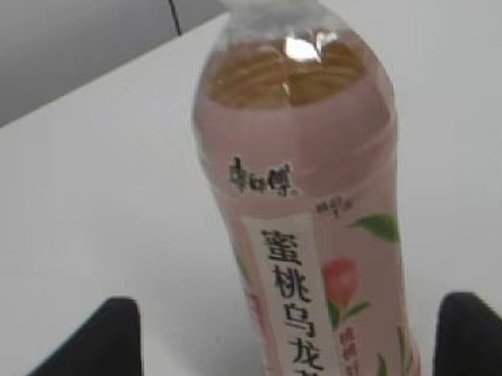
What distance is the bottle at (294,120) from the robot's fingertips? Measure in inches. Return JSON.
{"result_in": 3.0}
